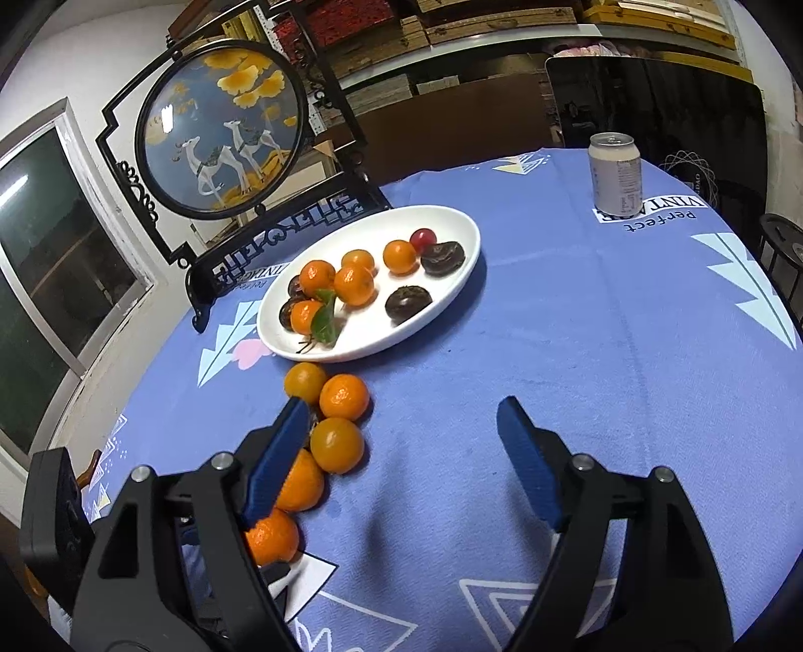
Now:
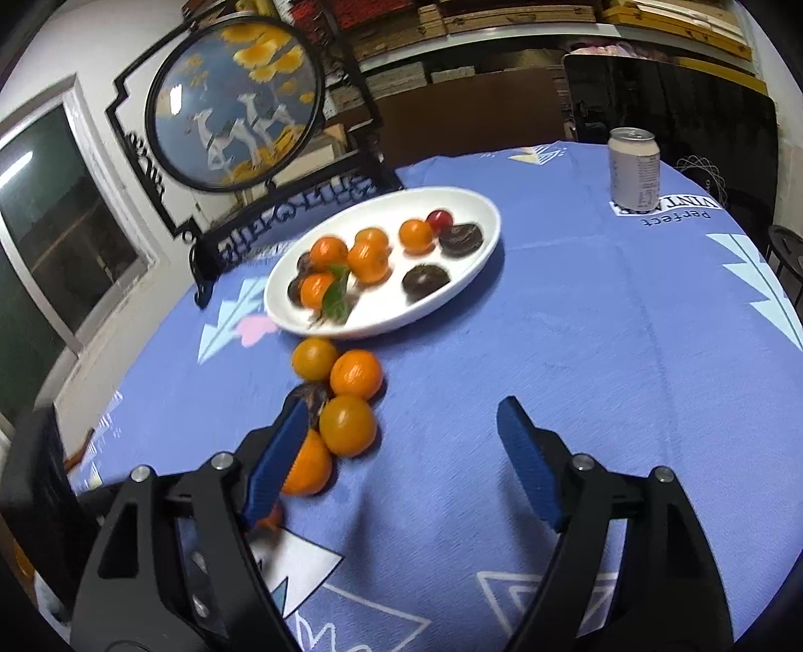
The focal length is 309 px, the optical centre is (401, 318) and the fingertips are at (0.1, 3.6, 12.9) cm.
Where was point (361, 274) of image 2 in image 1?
[347, 298]
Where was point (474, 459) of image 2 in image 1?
[458, 470]
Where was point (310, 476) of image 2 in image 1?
[303, 493]
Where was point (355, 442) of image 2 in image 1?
[344, 460]
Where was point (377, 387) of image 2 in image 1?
[364, 408]
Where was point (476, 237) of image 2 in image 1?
[458, 256]
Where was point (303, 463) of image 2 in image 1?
[296, 481]
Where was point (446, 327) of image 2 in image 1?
[429, 347]
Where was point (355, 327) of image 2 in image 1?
[343, 350]
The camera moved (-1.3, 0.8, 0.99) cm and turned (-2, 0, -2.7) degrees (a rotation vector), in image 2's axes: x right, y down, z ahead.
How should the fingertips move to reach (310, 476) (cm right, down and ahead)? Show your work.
Same point in image 1: (303, 493)
Lens distortion: too large to triangulate
Depth ≈ 15.6 cm
Right of the camera ≈ -5.3 cm
Down from the camera ≈ 9.2 cm
From the fingertips = (right, down, depth) - fingertips = (-5.3, 9.2, 15.6) - (0.1, 3.6, 12.9) = (-5.4, 5.6, 2.7) cm
Would the fingertips close on that exact spot? no
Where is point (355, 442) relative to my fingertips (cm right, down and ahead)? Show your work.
Same point in image 1: (344, 460)
Lens distortion: too large to triangulate
Depth ≈ 16.8 cm
Right of the camera ≈ -2.7 cm
Down from the camera ≈ 7.2 cm
From the fingertips = (right, down, depth) - fingertips = (-2.7, 7.2, 16.8) - (0.1, 3.6, 12.9) = (-2.8, 3.6, 3.9) cm
Would the fingertips close on that exact spot? no
